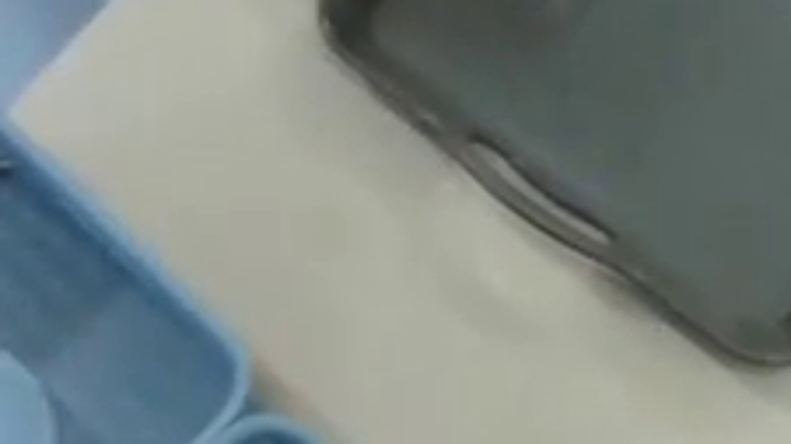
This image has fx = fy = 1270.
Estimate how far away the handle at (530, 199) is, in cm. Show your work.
Physical size ≈ 8.4 cm
Edge pixels: (459, 147), (611, 259)
Size in pixels = √((611 − 459)² + (259 − 147)²) = 189 px
Depth = focal length × physical size / size in pixels = 1270 × 8.4 / 189 = 56.4 cm
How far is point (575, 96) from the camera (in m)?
0.600
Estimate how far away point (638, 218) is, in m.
0.579
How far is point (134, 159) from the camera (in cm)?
61.9
